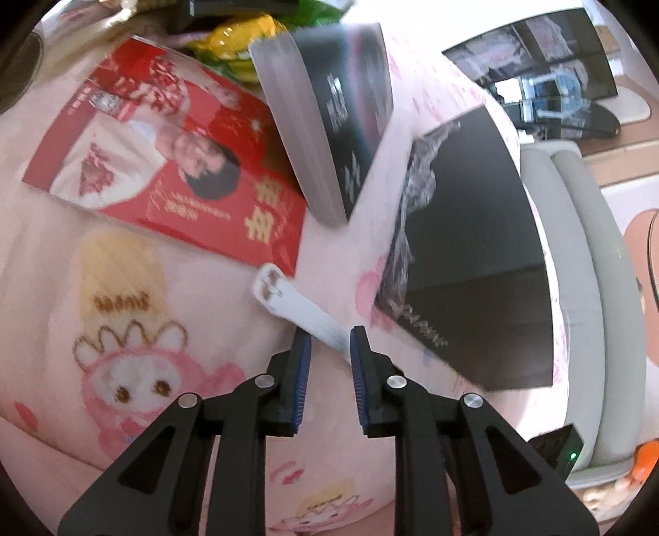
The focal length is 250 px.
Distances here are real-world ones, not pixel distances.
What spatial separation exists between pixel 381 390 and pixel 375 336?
3.53 inches

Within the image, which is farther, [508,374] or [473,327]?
[508,374]

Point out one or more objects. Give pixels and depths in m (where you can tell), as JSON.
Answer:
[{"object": "grey-and-black book", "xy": [338, 123]}, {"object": "yellow packet", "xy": [243, 45]}, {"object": "red magazine", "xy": [164, 164], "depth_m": 0.092}]

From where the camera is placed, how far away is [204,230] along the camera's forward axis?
0.10 m

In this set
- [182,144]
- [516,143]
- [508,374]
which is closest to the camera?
[182,144]

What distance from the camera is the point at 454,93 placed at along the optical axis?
64.0 cm

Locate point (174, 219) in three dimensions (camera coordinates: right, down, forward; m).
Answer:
(-0.068, -0.022, 0.096)

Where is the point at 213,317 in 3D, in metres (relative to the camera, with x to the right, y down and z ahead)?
(-0.052, 0.022, 0.106)

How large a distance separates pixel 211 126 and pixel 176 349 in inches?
4.44

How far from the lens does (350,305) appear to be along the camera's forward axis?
0.16 meters

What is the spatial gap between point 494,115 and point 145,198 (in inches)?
48.06

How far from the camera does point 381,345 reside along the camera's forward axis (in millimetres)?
169

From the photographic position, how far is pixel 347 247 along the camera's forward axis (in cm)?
16.1

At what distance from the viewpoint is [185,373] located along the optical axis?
0.09 meters

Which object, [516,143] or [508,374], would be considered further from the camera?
[516,143]

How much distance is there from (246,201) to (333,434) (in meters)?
0.15

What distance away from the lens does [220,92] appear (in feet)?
0.37

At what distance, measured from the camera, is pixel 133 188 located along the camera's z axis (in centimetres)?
8.1
